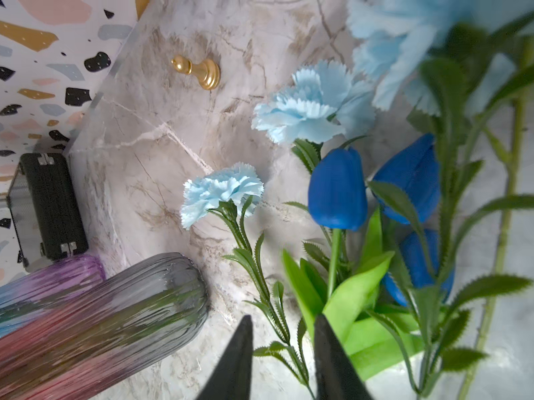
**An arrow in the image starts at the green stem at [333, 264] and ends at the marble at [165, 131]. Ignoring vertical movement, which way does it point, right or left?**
left

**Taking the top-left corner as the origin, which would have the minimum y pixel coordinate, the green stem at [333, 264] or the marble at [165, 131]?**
the marble

